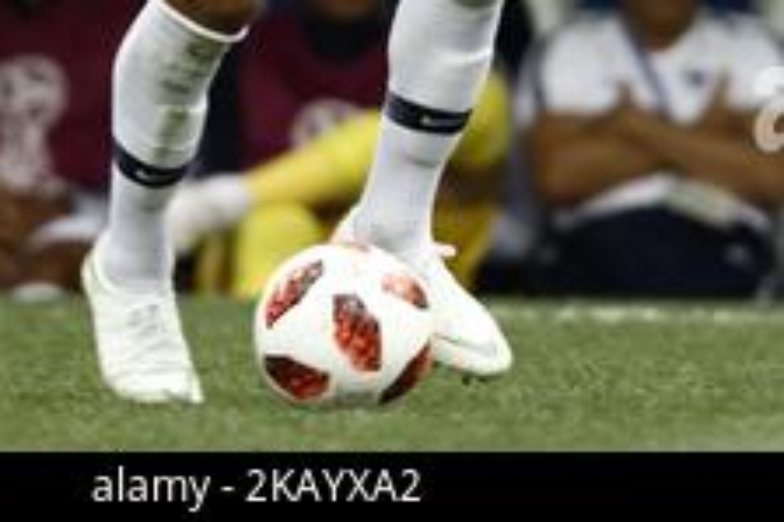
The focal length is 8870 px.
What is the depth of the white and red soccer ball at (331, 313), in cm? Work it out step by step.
Endpoints: (253, 323), (432, 323)
True size ≈ 23.0 cm
Size in pixels = 432 - 253 = 179 px
Distance = focal length · true size / size in pixels = 8870 · 23.0 / 179 = 1139.7 cm
